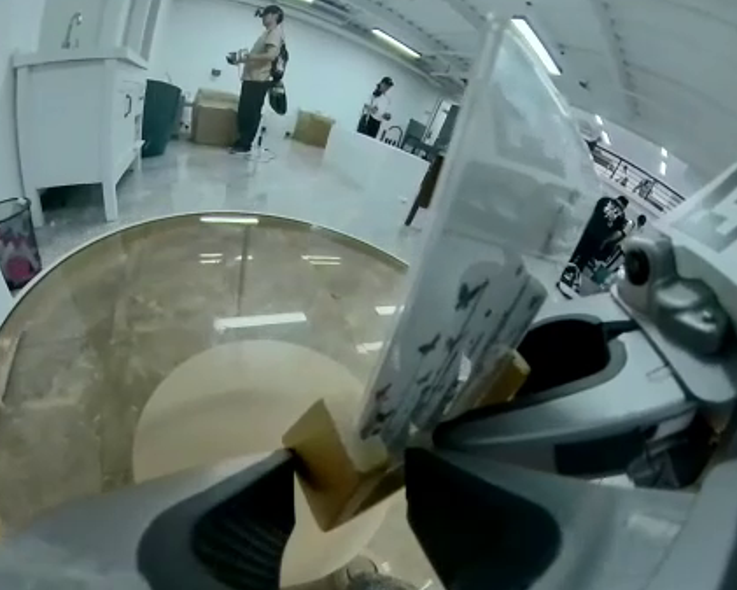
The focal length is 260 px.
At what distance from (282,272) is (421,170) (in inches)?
115.96

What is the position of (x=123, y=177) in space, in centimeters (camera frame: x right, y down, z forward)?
(-162.3, -83.8, 129.8)

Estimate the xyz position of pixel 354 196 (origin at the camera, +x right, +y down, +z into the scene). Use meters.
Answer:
(-0.126, -0.954, 2.505)

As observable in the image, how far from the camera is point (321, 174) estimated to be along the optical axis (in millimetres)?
2845

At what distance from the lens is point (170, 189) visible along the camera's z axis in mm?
1354

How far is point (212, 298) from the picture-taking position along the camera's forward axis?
41.8 centimetres

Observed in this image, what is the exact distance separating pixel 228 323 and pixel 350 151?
320.7 centimetres

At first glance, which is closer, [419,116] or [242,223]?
[242,223]

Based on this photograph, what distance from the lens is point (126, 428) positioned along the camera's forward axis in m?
0.26

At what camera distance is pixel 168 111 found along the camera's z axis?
1582mm

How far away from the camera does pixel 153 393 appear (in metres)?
0.33

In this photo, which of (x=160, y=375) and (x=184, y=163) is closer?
(x=160, y=375)

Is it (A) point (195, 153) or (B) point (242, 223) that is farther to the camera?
(A) point (195, 153)

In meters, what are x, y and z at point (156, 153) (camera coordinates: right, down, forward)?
(-1.818, -1.297, 1.781)

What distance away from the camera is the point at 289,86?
4100 mm

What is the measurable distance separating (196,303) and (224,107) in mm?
3284

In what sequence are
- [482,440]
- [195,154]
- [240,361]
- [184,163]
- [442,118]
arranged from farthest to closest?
[442,118]
[195,154]
[184,163]
[240,361]
[482,440]

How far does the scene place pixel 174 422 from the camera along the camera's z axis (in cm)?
32.1

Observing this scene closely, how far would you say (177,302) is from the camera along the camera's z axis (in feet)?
1.19

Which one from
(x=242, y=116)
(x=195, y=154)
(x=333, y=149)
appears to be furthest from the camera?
(x=333, y=149)

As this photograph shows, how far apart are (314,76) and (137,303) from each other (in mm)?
5618

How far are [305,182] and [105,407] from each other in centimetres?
243.8

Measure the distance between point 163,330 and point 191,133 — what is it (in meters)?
3.61
